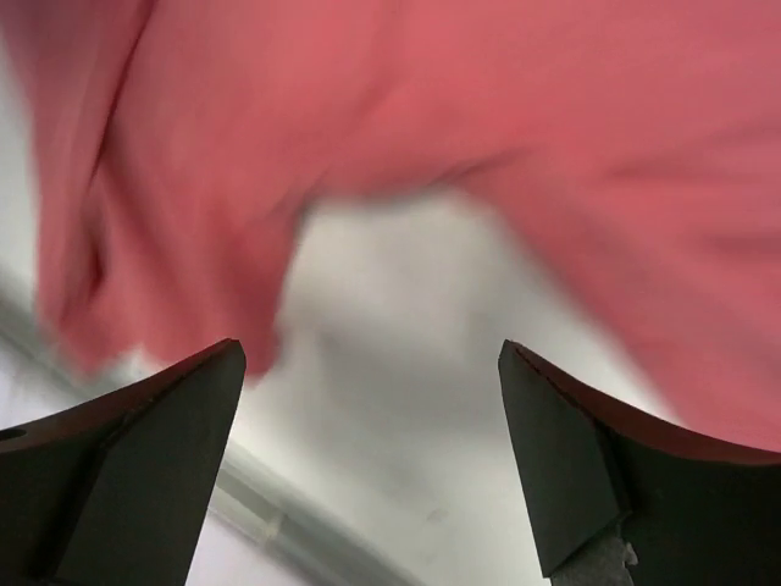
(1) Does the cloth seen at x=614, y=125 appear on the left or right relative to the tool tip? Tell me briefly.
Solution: That's right.
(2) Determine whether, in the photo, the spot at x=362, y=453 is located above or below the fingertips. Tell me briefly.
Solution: In the photo, the spot at x=362, y=453 is below the fingertips.
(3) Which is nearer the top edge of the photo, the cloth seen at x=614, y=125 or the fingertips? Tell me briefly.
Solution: The cloth seen at x=614, y=125 is nearer the top of the photo than the fingertips.
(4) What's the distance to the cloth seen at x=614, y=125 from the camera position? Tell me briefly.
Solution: Approximately 0.174 metres.
